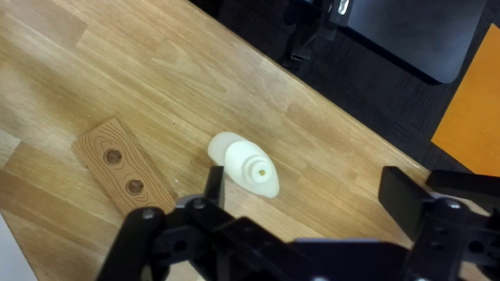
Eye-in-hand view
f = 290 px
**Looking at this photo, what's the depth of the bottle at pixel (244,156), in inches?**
7.3 in

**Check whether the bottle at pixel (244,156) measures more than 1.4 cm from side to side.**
yes

